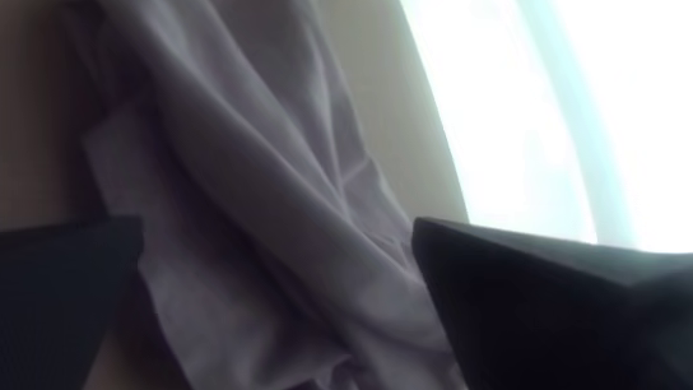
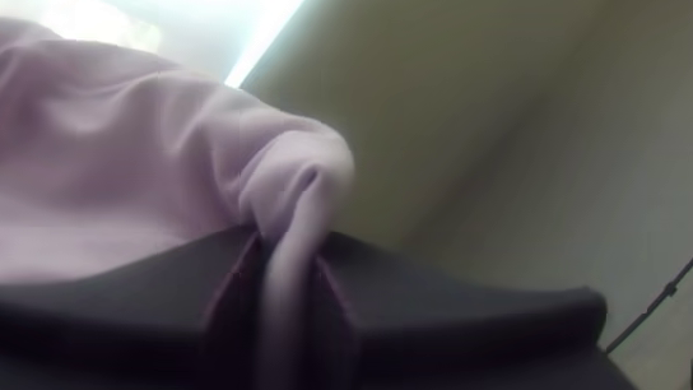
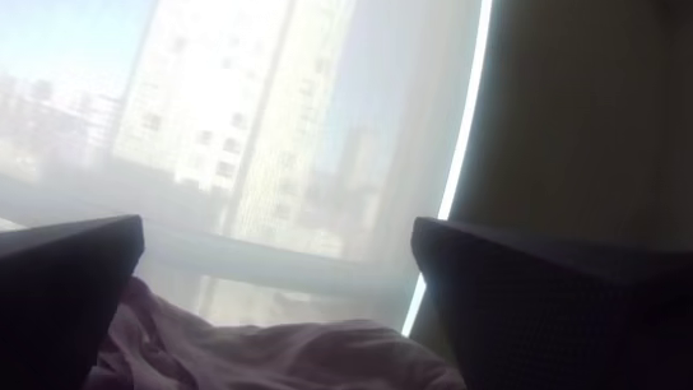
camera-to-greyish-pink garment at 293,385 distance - 31.1 cm
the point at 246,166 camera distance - 66.2 cm
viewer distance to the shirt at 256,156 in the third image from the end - 14.7 cm
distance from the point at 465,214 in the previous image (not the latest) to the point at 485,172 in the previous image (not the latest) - 13.8 cm
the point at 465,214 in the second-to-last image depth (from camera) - 129.7 cm
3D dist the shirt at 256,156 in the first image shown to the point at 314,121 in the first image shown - 6.8 cm
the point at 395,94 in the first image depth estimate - 41.7 cm
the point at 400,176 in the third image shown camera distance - 78.4 cm
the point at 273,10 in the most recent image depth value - 63.4 cm
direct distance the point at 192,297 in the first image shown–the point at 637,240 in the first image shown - 56.0 cm
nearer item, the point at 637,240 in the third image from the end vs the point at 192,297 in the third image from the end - the point at 192,297 in the third image from the end
